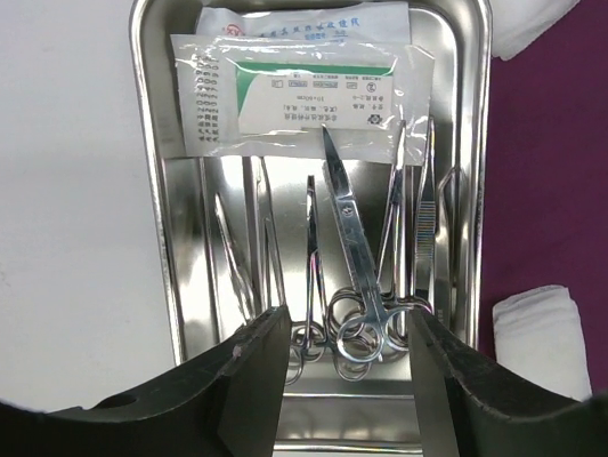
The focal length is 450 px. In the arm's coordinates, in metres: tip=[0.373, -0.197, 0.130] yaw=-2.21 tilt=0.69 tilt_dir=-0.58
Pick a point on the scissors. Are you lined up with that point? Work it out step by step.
Scissors: at (378, 317)
Spot straight below the gripper: (363, 255)
Offset right in the image ~ 0.008 m
Offset up in the image ~ -0.036 m
Image right, in the arm's axes = (cos(yaw), sin(yaw)) = (cos(-2.21), sin(-2.21)) = (-0.597, -0.803)
Image up, in the arm's axes = (-sin(yaw), cos(yaw)) = (0.803, -0.597)
Move = offset right * image right + offset up * image up = 0.008 * (-0.597, -0.803) + (-0.036) * (0.803, -0.597) = (-0.034, 0.015) m
New position = tip + move = (0.373, -0.197) + (-0.034, 0.015) = (0.339, -0.182) m
Length of the move = sqrt((-0.034)**2 + 0.015**2) = 0.037 m
Lined up (within 0.02 m)? 0.037 >= 0.02, so no
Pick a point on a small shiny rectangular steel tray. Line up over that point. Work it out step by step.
Small shiny rectangular steel tray: at (330, 414)
Spot straight below the gripper: (363, 255)
Offset right in the image ~ -0.021 m
Offset up in the image ~ -0.098 m
Image right, in the arm's axes = (cos(yaw), sin(yaw)) = (cos(-2.21), sin(-2.21)) = (-0.597, -0.803)
Image up, in the arm's axes = (-sin(yaw), cos(yaw)) = (0.803, -0.597)
Move = offset right * image right + offset up * image up = -0.021 * (-0.597, -0.803) + (-0.098) * (0.803, -0.597) = (-0.066, 0.075) m
New position = tip + move = (0.373, -0.197) + (-0.066, 0.075) = (0.307, -0.122) m
Length of the move = sqrt((-0.066)**2 + 0.075**2) = 0.100 m
Lined up before the move (within 0.02 m)? 0.100 >= 0.02, so no
